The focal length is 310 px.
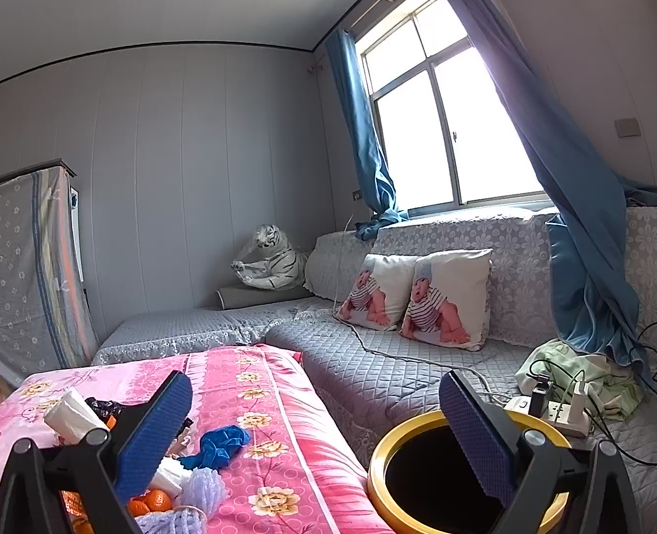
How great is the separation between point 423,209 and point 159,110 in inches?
93.11

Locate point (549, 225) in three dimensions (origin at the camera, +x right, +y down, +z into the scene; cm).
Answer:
(76.0, -15.4, 84.6)

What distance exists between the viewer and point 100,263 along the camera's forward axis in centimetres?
194.9

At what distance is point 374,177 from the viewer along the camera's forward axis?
2.026m

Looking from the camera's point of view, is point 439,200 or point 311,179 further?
point 311,179

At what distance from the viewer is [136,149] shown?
2067 mm

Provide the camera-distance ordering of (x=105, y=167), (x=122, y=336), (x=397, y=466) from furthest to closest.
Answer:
1. (x=105, y=167)
2. (x=122, y=336)
3. (x=397, y=466)

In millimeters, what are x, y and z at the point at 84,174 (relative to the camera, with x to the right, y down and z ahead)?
(-1994, -809, 1847)

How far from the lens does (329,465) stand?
30.4 centimetres

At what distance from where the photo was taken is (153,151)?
2140mm

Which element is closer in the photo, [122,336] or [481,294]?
[481,294]

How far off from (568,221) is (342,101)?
1951 millimetres

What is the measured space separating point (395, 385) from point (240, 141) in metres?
2.461

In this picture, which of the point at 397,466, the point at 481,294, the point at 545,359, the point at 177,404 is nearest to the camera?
the point at 177,404

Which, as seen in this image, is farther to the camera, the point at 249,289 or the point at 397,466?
the point at 249,289

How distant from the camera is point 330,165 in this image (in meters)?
2.875

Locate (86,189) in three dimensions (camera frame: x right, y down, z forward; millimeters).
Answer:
(-1964, -673, 1864)

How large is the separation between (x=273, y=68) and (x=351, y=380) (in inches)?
120.00

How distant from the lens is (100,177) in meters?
1.923

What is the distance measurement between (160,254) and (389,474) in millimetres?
2385

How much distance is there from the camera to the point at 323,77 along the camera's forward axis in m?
2.748

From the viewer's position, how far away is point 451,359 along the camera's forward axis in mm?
896

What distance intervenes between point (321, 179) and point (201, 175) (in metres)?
1.126
